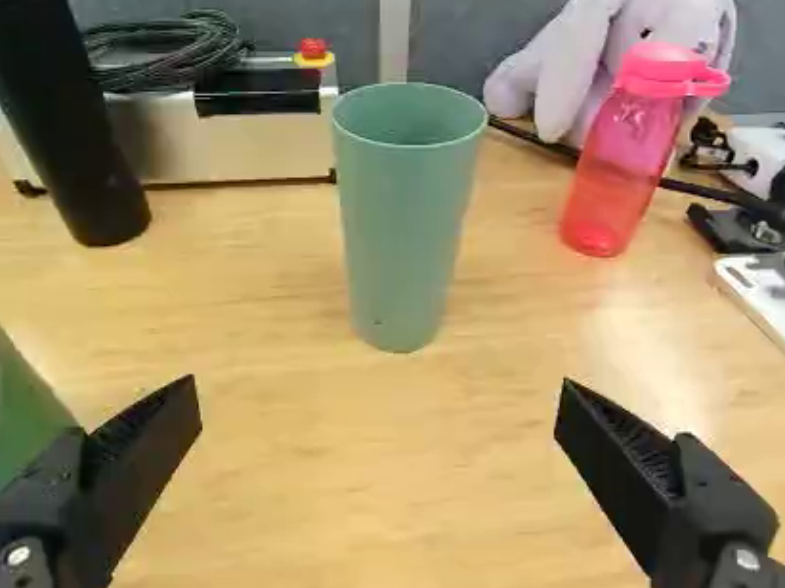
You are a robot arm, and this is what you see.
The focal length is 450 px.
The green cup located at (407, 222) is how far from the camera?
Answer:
258 mm.
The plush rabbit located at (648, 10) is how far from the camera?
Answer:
431 mm.
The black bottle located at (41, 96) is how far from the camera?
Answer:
344 mm.
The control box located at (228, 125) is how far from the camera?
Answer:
469 mm.
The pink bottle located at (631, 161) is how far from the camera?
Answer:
367 mm.
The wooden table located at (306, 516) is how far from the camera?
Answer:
257 mm.
